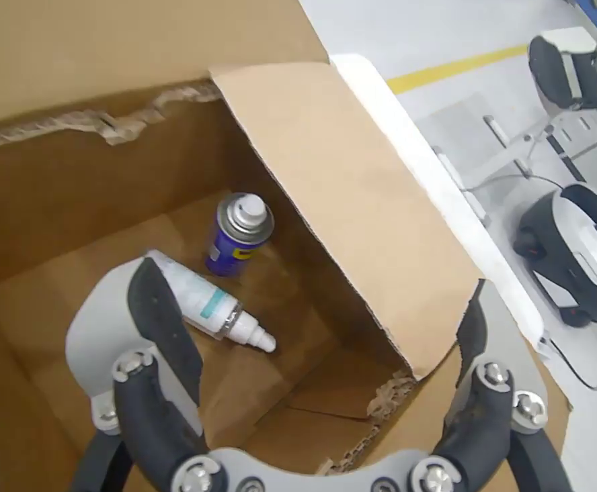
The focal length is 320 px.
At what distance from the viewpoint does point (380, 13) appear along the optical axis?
2070 mm

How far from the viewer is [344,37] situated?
181.1 cm

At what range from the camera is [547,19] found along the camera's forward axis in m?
3.980

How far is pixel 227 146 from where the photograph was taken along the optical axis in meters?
0.282

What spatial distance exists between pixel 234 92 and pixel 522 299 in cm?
56.5

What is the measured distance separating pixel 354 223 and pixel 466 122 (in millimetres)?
2132

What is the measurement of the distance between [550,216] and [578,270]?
0.947 feet

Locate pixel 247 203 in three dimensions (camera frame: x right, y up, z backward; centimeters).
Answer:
(-3.8, 3.3, -25.2)

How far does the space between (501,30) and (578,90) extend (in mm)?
3761

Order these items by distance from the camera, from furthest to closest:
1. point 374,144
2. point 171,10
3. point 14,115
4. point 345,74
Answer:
point 345,74 → point 374,144 → point 171,10 → point 14,115

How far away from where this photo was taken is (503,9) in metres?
3.272

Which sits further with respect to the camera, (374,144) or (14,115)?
(374,144)

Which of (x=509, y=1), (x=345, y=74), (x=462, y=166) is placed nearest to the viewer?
(x=345, y=74)

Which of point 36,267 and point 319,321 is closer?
point 36,267

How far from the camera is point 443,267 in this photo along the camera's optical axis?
0.237 metres

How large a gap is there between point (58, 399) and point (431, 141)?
6.130 ft

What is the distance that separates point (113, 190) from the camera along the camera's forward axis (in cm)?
24.7

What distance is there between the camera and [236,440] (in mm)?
274

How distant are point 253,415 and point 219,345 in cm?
7.2

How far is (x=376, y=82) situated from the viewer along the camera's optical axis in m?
0.576

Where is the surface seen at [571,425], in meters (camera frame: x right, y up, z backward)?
(1.272, -0.840, -1.303)

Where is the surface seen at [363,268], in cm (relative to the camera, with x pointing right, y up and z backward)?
(4.2, -1.4, -20.5)

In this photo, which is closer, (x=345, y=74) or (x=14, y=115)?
(x=14, y=115)
